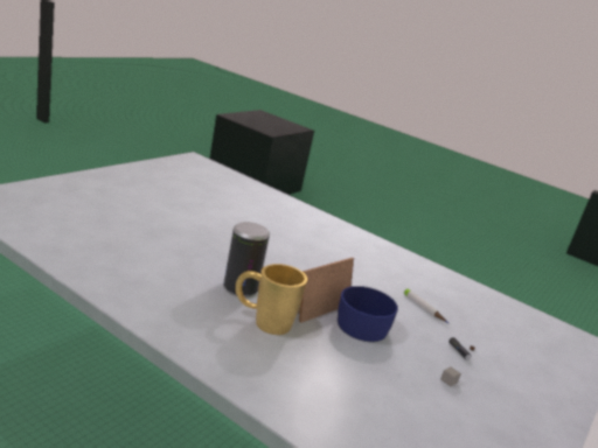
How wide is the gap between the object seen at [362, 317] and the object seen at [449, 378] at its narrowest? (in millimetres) around 116 millimetres
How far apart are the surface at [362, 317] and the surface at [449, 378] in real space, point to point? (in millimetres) around 167 millimetres
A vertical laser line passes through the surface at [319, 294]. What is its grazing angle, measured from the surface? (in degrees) around 11 degrees
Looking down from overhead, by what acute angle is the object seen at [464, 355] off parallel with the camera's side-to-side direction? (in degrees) around 68 degrees
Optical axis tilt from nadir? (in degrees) around 67 degrees
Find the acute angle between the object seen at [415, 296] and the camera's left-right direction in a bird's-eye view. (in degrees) around 55 degrees
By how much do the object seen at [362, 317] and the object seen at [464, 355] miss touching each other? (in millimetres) around 108 millimetres
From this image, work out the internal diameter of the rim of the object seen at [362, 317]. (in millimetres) around 95 millimetres
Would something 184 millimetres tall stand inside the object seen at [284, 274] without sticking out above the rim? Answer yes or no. no
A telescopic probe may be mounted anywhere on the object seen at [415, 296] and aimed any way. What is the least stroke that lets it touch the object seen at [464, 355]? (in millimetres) around 53 millimetres
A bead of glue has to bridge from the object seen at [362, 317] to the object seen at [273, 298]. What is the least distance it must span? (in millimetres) around 77 millimetres
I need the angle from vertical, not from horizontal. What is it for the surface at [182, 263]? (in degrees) around 90 degrees
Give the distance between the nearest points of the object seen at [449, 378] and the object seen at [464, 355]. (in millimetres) around 67 millimetres
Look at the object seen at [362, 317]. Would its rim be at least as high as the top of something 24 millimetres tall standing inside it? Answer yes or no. yes
